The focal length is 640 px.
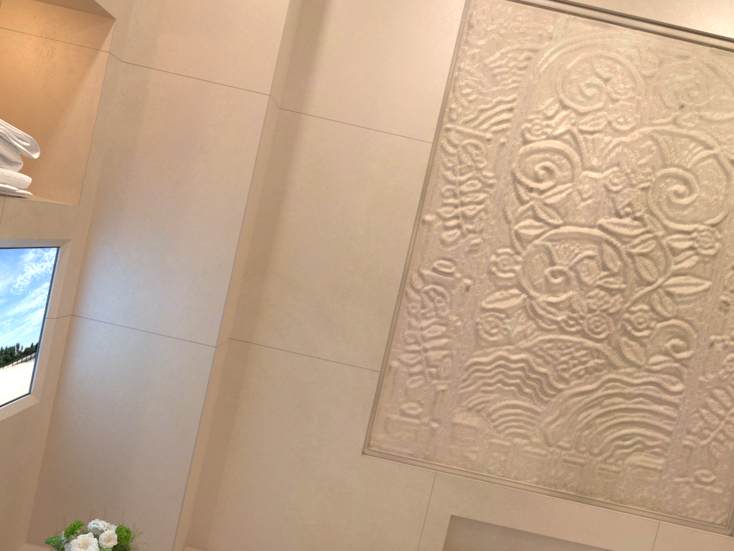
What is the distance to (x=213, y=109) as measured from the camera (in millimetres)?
1565

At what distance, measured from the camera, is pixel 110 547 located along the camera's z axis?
135 cm

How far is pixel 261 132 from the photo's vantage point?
1568mm

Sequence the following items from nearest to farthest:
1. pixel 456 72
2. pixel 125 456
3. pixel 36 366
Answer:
pixel 36 366 < pixel 125 456 < pixel 456 72

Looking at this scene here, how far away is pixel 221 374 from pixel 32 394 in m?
0.46

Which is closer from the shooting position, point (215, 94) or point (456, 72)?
point (215, 94)

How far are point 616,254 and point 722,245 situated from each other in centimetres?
29

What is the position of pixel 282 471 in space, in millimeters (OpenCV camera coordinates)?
(-236, 543, 1767)

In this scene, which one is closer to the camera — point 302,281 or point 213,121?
point 213,121

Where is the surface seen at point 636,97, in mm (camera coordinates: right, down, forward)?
(734, -486, 1734)

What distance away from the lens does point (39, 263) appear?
4.65 ft

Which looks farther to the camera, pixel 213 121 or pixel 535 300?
pixel 535 300

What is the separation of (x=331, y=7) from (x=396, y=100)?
30 centimetres

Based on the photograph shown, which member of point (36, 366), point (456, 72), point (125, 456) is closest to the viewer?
point (36, 366)

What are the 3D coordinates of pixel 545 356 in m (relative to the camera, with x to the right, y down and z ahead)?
(0.50, 0.23, 1.77)

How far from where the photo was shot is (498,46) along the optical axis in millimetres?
1728

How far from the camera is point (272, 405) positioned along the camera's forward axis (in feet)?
5.76

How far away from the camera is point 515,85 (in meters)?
1.73

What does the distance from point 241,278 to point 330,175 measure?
0.37 m

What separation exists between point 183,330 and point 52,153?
519 mm

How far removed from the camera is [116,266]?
1.59m

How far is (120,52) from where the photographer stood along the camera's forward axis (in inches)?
60.7

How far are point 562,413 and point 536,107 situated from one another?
33.6 inches
